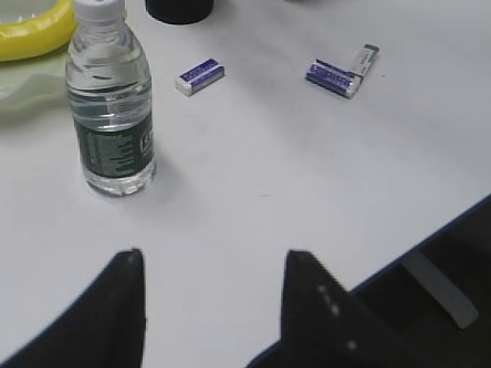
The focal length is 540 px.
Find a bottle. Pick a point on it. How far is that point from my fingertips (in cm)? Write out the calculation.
Where the fingertips would meet: pixel (212, 303), depth ≈ 12.0 cm
Bottle: pixel (107, 77), depth ≈ 35.3 cm
Forward = object depth - fingertip depth = 35.3 - 12.0 = 23.3 cm
Right of the fingertips ≈ -6.3 cm
Down from the fingertips ≈ -7.8 cm
Distance = √(forward² + right² + down²) = √(23.3² + (-6.3)² + (-7.8)²) = 25.4 cm
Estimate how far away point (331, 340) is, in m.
0.082
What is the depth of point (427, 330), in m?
1.073
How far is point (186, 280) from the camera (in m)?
0.388
